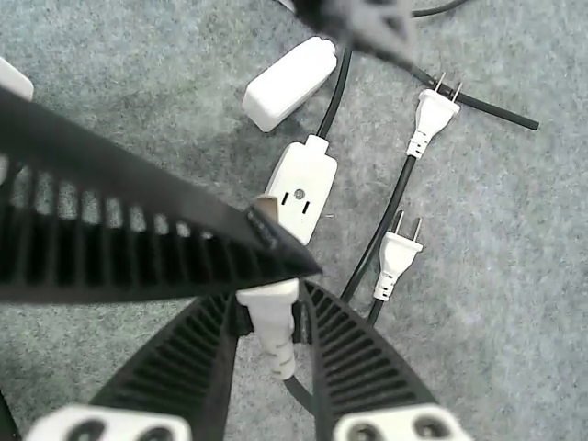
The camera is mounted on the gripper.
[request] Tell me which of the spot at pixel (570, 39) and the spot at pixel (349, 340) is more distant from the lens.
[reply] the spot at pixel (570, 39)
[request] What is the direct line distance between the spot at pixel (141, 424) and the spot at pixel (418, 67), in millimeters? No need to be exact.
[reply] around 242 millimeters
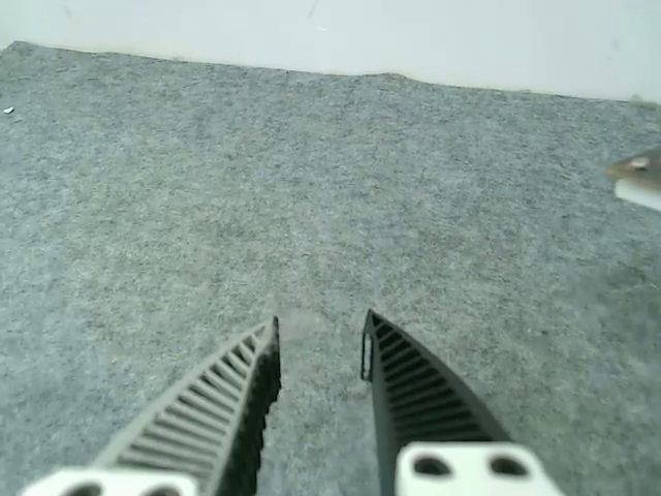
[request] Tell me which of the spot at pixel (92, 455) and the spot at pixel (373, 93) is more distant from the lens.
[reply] the spot at pixel (373, 93)
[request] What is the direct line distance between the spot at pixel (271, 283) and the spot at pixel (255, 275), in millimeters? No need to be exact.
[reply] around 11 millimeters
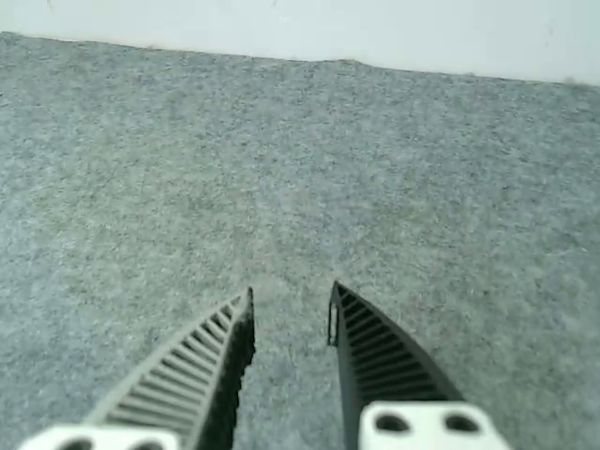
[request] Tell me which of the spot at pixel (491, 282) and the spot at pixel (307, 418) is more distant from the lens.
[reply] the spot at pixel (491, 282)
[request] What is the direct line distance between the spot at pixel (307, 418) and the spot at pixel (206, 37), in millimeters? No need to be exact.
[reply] around 345 millimeters
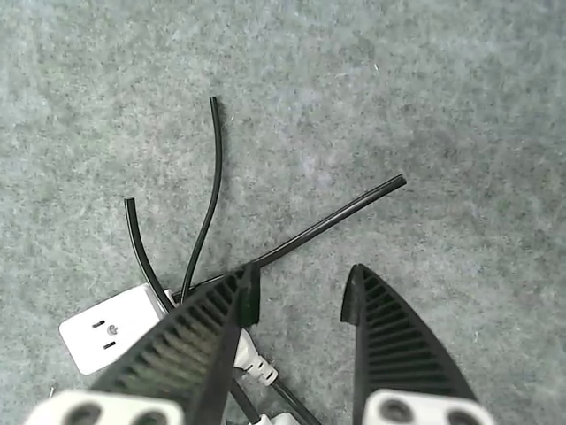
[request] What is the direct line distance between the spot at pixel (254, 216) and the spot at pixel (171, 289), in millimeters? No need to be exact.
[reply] around 59 millimeters
